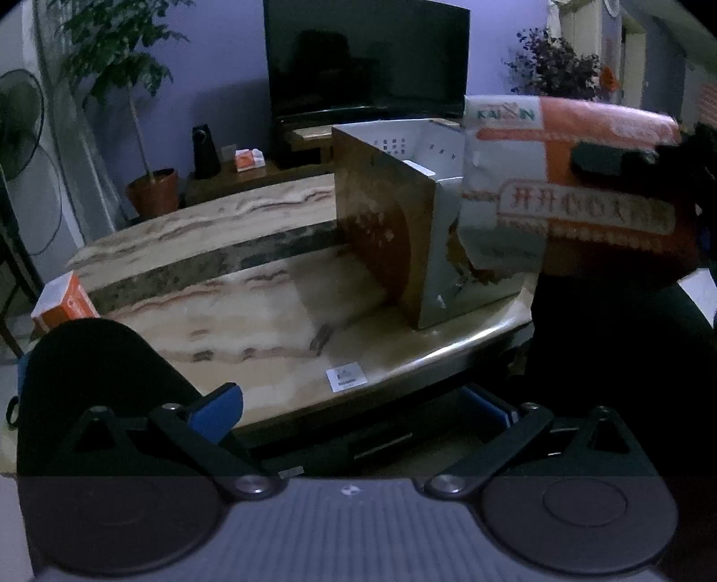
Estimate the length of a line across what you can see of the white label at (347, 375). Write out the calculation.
Actual size ≈ 4.4 cm
Opposite edges: (329, 381), (362, 372)
Apparent size = √((362 − 329)² + (381 − 372)²) = 34 px
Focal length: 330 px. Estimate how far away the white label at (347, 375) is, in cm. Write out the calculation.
Distance = focal length × actual size ÷ apparent size = 330 × 4.4 ÷ 34 = 42.7 cm
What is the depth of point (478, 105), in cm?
15.4
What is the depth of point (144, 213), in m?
1.238
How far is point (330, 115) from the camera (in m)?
1.441
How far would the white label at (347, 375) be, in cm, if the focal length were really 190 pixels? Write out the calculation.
Distance = focal length × actual size ÷ apparent size = 190 × 4.4 ÷ 34 = 24.6 cm
